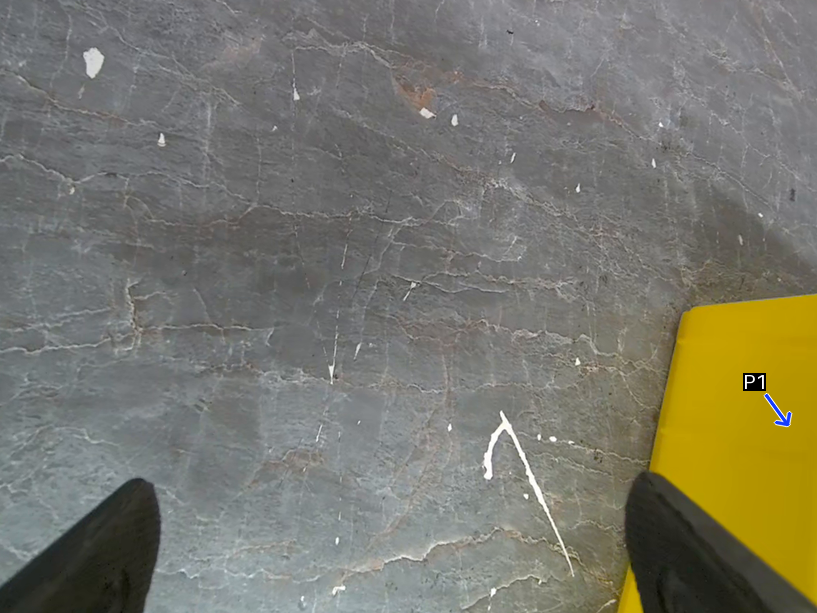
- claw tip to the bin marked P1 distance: 16.7 centimeters.
